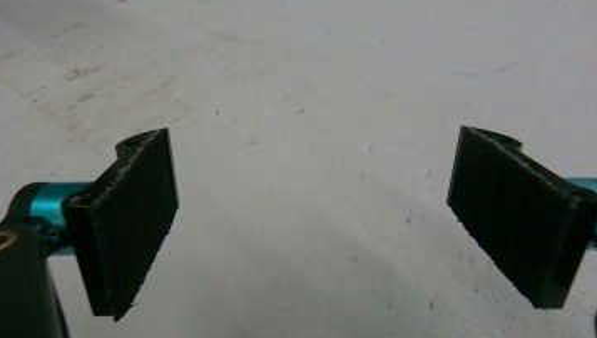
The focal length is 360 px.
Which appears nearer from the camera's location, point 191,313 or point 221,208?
point 191,313

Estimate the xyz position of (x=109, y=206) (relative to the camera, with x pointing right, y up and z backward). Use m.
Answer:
(-0.037, -0.007, -0.070)

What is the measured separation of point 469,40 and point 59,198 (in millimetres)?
239

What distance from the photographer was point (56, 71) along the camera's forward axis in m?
0.23

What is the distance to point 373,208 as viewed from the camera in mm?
147

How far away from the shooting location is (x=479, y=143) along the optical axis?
3.68 inches

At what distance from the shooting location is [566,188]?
2.83 inches

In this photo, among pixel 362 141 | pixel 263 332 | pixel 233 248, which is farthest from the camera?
pixel 362 141

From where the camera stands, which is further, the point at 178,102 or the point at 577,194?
the point at 178,102

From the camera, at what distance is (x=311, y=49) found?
0.762ft

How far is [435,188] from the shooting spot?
15.3 centimetres

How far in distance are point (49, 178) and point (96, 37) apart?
14.1cm

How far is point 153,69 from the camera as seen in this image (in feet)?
0.74

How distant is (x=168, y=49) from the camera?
24.0 cm

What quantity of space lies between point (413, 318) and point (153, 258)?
83 mm

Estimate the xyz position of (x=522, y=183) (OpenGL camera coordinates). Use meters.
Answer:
(0.048, -0.003, -0.080)

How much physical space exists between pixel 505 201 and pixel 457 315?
5.1 cm

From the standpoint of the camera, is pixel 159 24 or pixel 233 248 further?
pixel 159 24

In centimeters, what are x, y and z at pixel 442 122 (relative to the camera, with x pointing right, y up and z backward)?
(7.0, 2.2, -18.0)

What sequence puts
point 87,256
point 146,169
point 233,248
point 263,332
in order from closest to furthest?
point 87,256 → point 146,169 → point 263,332 → point 233,248

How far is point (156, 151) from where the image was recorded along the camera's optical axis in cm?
9.3

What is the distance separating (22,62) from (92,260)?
0.24m

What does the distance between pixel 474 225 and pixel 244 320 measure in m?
0.08
